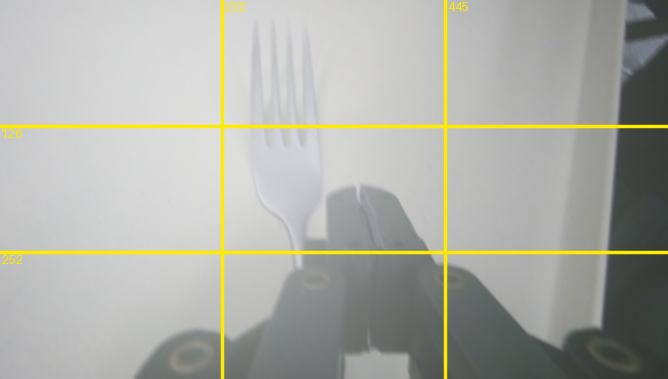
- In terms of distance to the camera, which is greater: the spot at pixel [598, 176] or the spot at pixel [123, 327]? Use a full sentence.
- Measured from the camera, the farther of the spot at pixel [598, 176] and the spot at pixel [123, 327] is the spot at pixel [598, 176].
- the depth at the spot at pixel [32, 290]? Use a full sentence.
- The spot at pixel [32, 290] sits 0.108 metres from the camera.
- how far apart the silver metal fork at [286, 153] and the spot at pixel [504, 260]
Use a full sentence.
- Taking depth into account, the silver metal fork at [286, 153] and the spot at pixel [504, 260] are 0.091 metres apart.
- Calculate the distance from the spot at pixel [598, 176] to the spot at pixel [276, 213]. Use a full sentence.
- The distance of the spot at pixel [598, 176] from the spot at pixel [276, 213] is about 0.127 metres.
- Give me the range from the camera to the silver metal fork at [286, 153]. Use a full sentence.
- The silver metal fork at [286, 153] appears at a camera distance of 0.137 metres.
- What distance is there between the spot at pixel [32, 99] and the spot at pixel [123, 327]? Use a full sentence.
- The actual distance between the spot at pixel [32, 99] and the spot at pixel [123, 327] is close to 0.083 metres.
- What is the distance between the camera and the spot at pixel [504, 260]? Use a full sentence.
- The scene depth at the spot at pixel [504, 260] is 0.144 metres.
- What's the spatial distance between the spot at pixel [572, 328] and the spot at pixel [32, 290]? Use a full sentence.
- Taking depth into account, the spot at pixel [572, 328] and the spot at pixel [32, 290] are 0.172 metres apart.
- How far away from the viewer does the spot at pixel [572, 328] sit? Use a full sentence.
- The spot at pixel [572, 328] sits 0.131 metres from the camera.
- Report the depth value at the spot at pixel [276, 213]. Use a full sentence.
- The scene depth at the spot at pixel [276, 213] is 0.130 metres.
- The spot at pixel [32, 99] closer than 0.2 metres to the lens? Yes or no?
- Yes.
